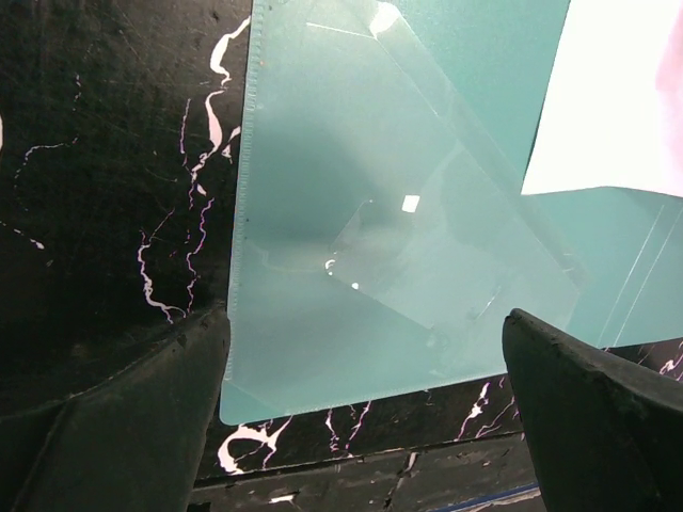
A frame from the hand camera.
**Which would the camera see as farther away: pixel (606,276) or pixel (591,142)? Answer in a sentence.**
In terms of distance to the camera, between pixel (606,276) and pixel (591,142) the larger belongs to pixel (606,276).

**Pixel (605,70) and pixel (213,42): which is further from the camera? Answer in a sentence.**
Out of pixel (605,70) and pixel (213,42), the one further from the camera is pixel (605,70).

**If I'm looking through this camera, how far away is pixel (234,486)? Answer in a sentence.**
The photo places pixel (234,486) at a depth of 0.213 metres.

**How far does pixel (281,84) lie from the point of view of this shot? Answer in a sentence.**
Seen from the camera, pixel (281,84) lies at a depth of 0.136 metres.

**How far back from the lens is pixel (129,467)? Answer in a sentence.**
The scene depth at pixel (129,467) is 0.091 metres.

